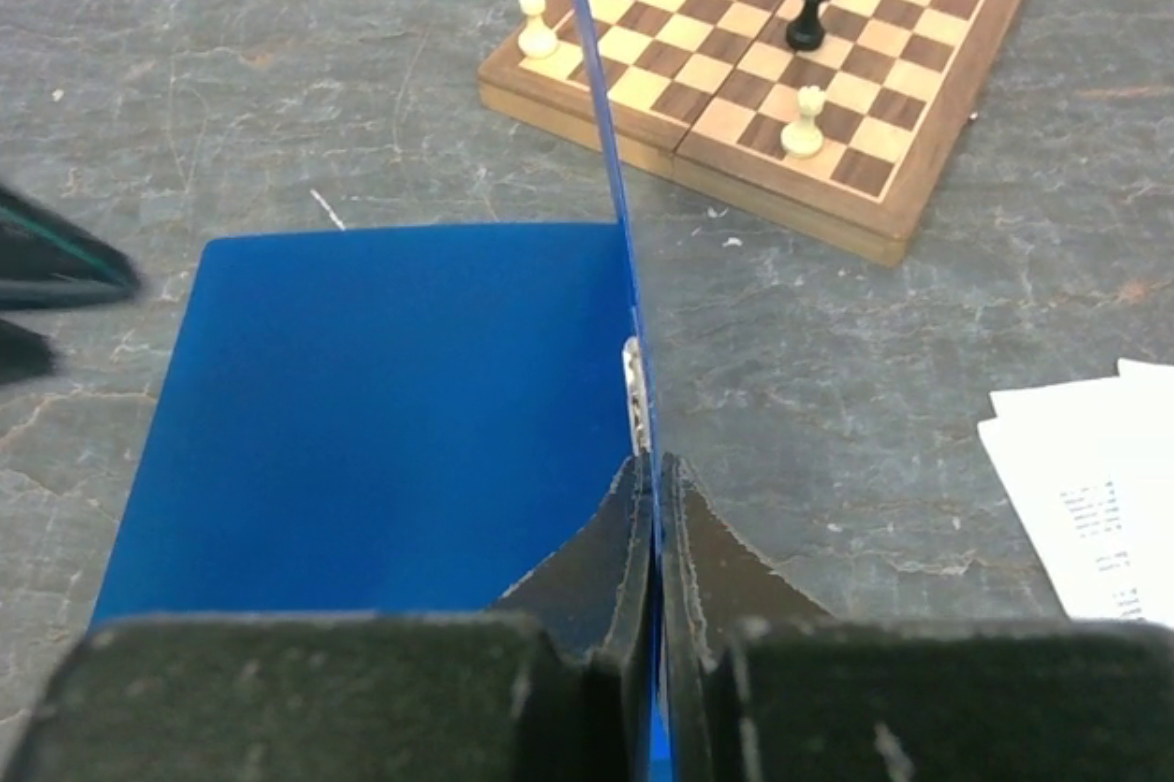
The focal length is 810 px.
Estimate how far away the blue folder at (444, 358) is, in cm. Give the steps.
Real size ~ 31.5 cm
Edges: (102, 591), (630, 233)
Apparent size = sqrt((630 - 102)**2 + (591 - 233)**2) = 638 px
Distance = focal length * real size / apparent size = 810 * 31.5 / 638 = 40.0 cm
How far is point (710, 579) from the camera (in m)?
0.087
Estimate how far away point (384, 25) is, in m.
0.565
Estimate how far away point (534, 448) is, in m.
0.402
